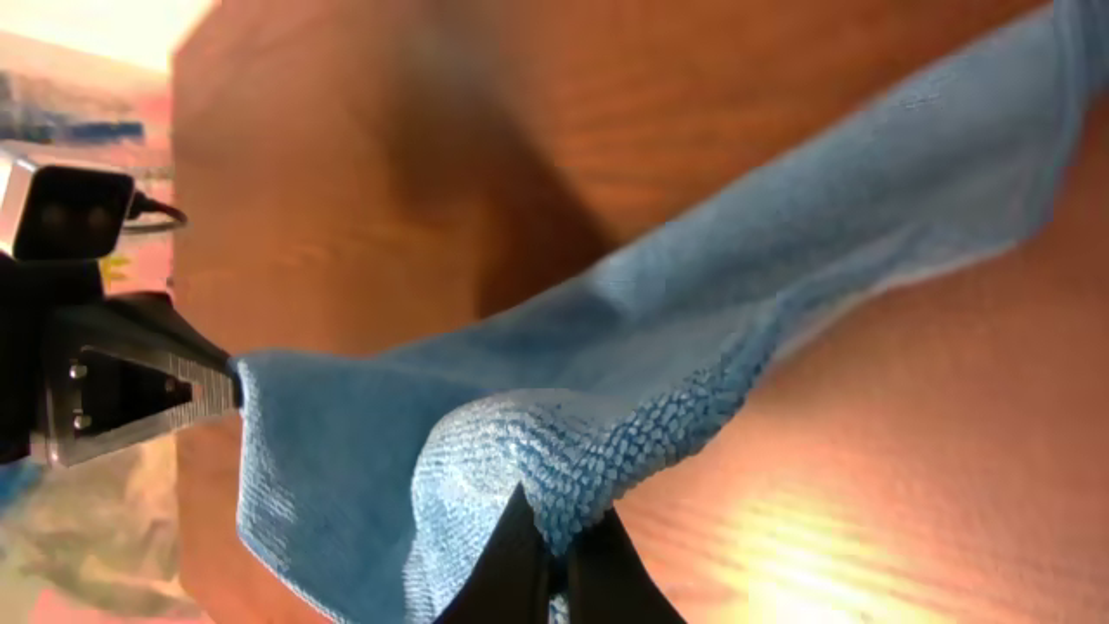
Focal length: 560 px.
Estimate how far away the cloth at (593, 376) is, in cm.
18.9
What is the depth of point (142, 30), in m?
0.822
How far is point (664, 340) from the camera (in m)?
0.238
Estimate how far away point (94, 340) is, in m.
0.215
